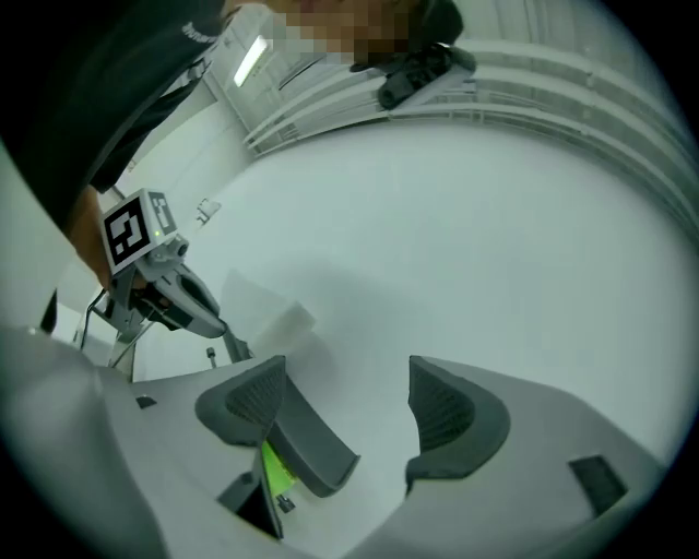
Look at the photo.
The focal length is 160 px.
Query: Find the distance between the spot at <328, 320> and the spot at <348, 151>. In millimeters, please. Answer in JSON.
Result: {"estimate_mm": 922}
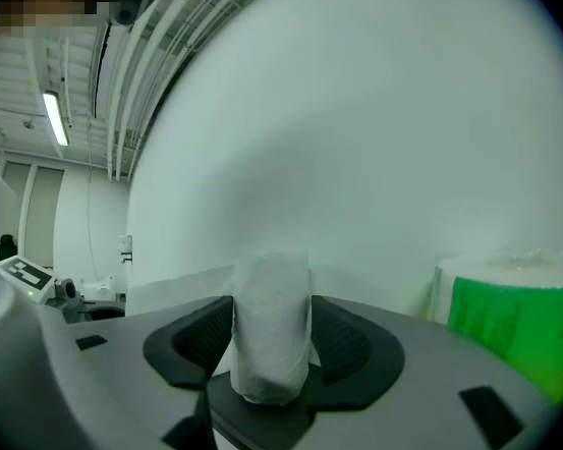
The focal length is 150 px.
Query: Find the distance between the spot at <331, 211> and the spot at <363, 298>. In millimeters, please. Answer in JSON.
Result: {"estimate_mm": 68}
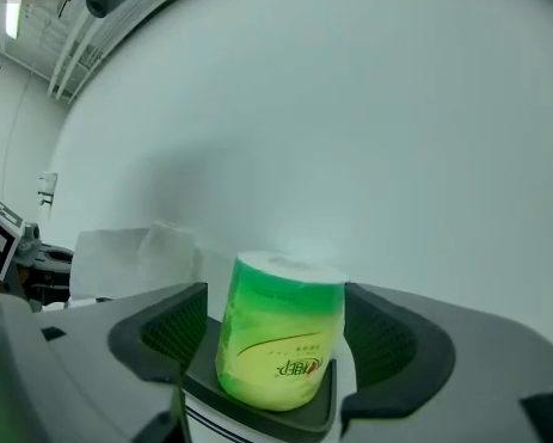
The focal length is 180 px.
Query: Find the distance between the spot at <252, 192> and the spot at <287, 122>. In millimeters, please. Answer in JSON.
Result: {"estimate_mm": 98}
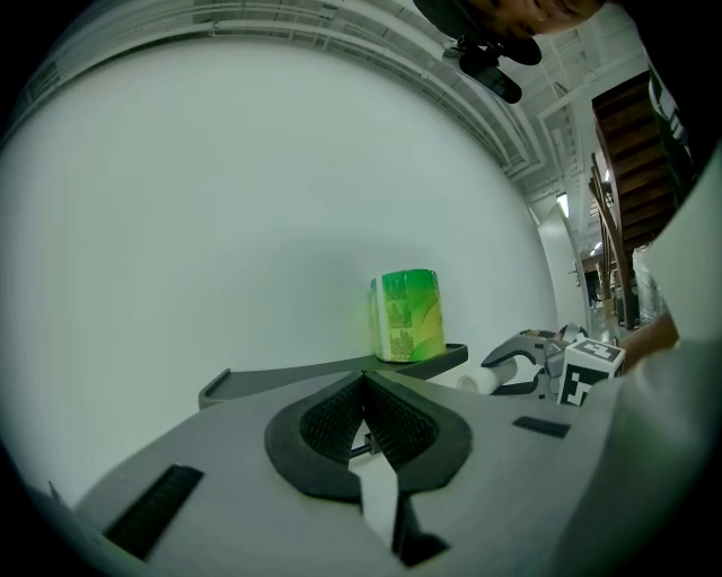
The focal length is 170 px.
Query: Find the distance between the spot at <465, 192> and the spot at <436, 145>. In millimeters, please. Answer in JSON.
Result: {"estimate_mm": 220}
